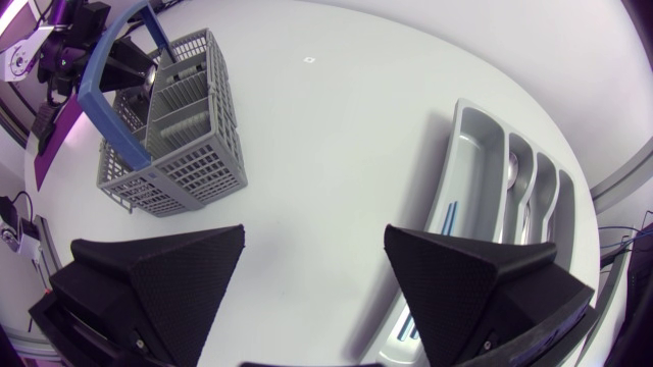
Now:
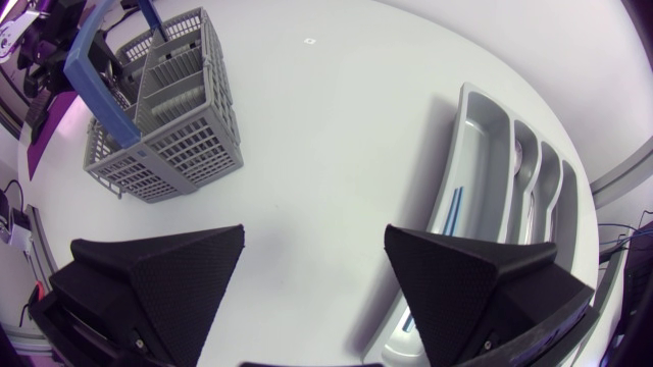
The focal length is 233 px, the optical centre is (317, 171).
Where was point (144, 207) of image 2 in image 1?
[153, 221]
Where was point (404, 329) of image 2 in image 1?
[399, 338]
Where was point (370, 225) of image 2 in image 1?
[368, 235]
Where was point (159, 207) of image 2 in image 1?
[168, 221]
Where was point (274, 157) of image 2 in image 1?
[277, 175]
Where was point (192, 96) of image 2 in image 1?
[198, 120]
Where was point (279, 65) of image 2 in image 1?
[280, 84]
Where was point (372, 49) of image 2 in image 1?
[370, 66]
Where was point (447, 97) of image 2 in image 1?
[443, 111]
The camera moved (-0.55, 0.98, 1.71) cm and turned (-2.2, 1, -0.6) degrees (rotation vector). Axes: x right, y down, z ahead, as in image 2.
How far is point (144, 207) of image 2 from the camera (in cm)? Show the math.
Match in image 1: (153, 221)
Lens distortion: too large to triangulate
Estimated depth ~ 24.1 cm
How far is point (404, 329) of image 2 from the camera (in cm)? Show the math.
Match in image 1: (399, 338)
Lens distortion: too large to triangulate
Estimated depth ~ 18.8 cm
